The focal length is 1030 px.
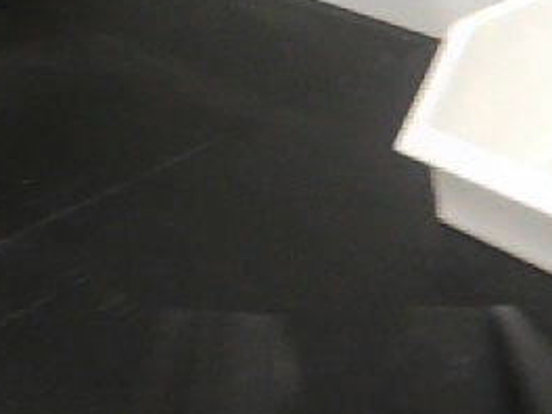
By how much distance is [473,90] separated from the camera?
0.565m

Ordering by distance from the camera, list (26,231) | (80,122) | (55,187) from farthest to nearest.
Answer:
(80,122) → (55,187) → (26,231)

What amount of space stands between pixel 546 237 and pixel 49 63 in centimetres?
45.6

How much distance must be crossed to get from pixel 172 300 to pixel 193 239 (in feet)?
0.184

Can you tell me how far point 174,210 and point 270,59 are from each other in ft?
0.724

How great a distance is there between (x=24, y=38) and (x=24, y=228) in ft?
0.987

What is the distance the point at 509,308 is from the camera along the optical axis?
526 mm

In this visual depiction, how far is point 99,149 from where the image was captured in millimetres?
703

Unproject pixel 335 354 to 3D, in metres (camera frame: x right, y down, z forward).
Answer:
(0.029, 0.071, 0.506)

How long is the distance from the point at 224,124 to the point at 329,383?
273 mm

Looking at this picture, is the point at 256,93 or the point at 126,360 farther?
the point at 256,93

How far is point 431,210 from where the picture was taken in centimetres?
60.6

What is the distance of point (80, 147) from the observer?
2.321 feet

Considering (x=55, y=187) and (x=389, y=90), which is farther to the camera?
(x=389, y=90)

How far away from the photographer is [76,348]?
20.73 inches

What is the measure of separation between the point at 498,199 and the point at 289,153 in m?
0.177

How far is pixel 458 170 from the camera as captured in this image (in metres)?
0.536

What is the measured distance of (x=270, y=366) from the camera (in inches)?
3.88

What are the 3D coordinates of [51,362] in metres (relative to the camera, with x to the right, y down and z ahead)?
(-0.107, 0.074, 0.519)

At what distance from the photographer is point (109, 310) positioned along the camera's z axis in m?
0.550

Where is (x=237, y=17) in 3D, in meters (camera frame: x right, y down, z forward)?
(-0.033, -0.163, 0.883)

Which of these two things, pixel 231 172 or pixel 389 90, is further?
pixel 389 90

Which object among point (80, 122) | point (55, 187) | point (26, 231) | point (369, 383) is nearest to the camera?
point (369, 383)
